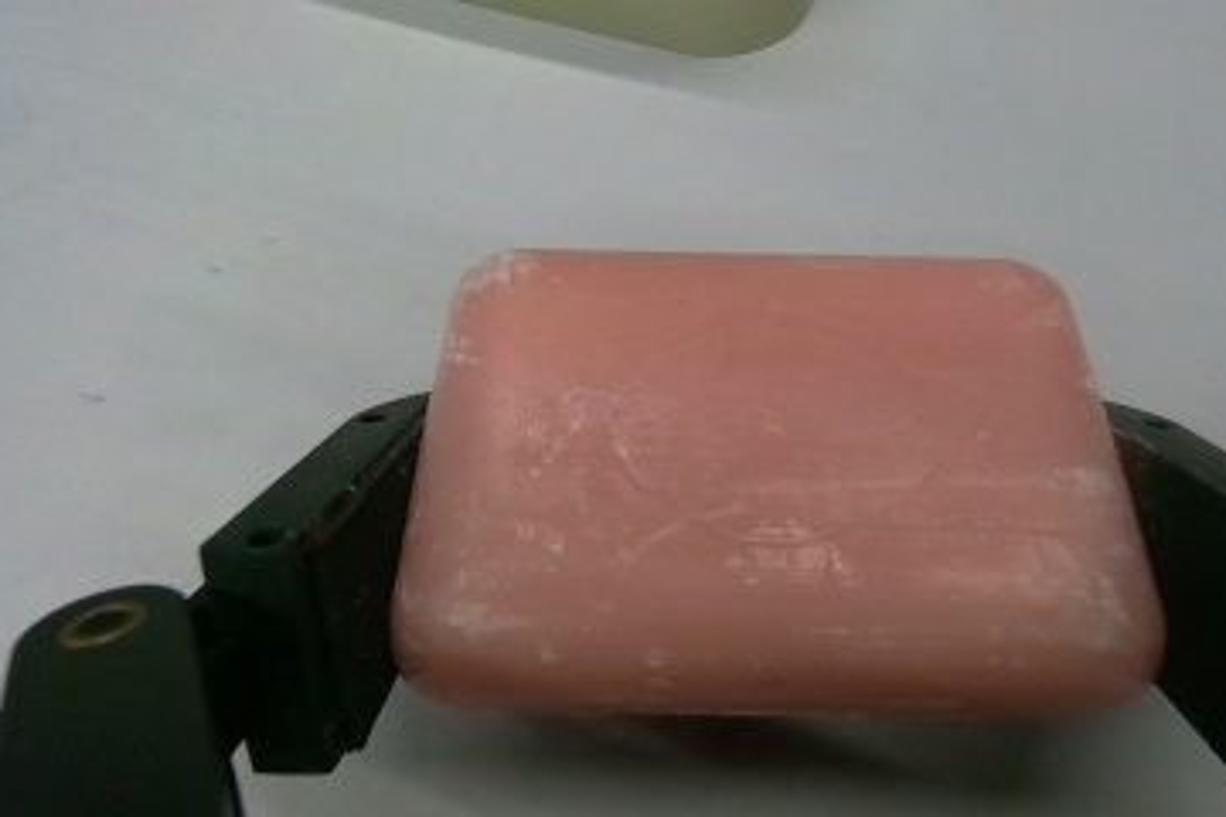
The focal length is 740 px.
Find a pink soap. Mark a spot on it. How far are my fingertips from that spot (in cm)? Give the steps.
Where the fingertips would meet: pixel (748, 451), depth ≈ 11.2 cm
Pink soap: pixel (774, 508), depth ≈ 6.7 cm
Forward = object depth - fingertip depth = 6.7 - 11.2 = -4.5 cm
Right of the fingertips ≈ -0.1 cm
Down from the fingertips ≈ 0.3 cm
Total distance = √(forward² + right² + down²) = √((-4.5)² + (-0.1)² + 0.3²) = 4.5 cm
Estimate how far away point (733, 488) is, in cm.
6.8
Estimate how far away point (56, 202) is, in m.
0.132
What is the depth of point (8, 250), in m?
0.128
